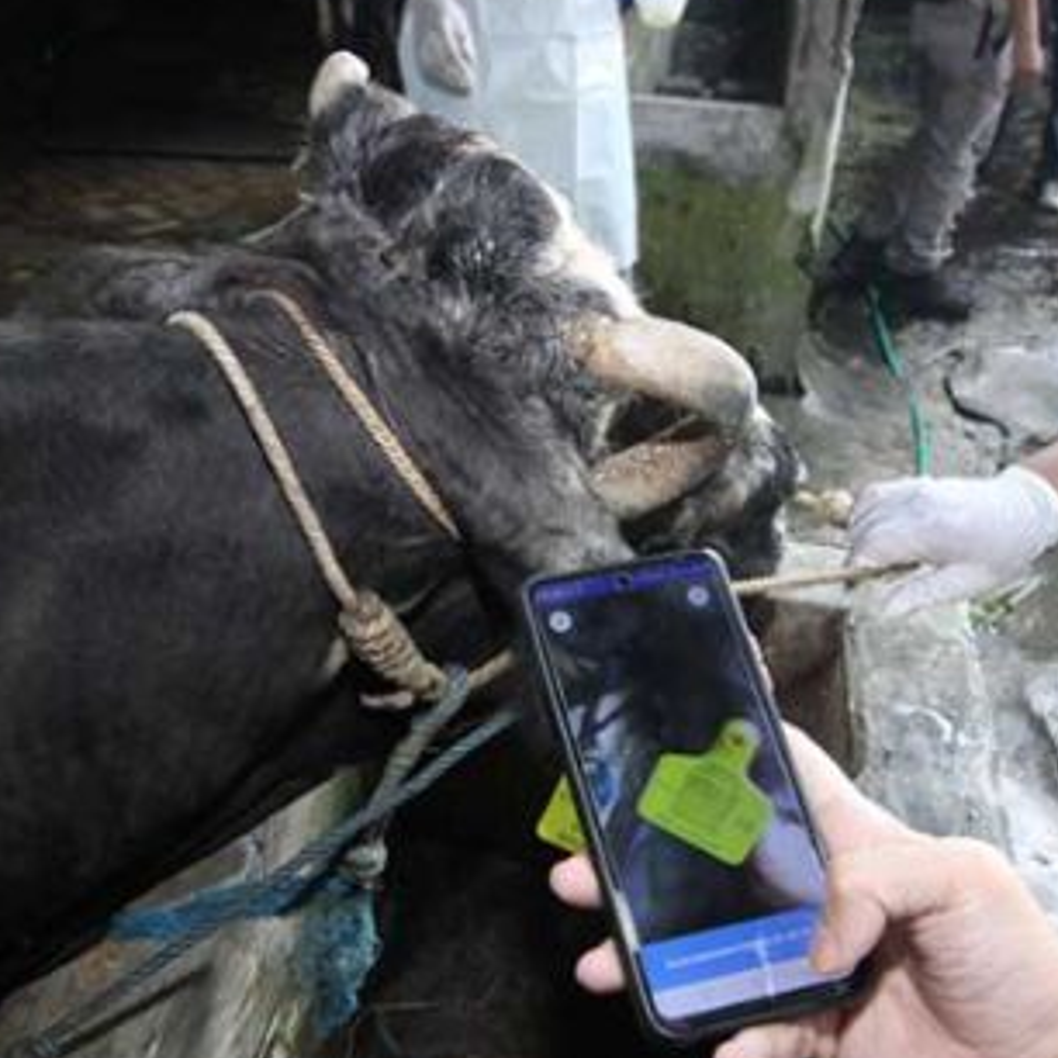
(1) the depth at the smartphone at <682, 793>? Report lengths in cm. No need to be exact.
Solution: 54 cm
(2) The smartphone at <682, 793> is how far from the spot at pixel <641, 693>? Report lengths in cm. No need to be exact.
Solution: 4 cm
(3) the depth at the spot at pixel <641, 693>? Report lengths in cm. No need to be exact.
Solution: 55 cm
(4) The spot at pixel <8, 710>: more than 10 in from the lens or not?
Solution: yep
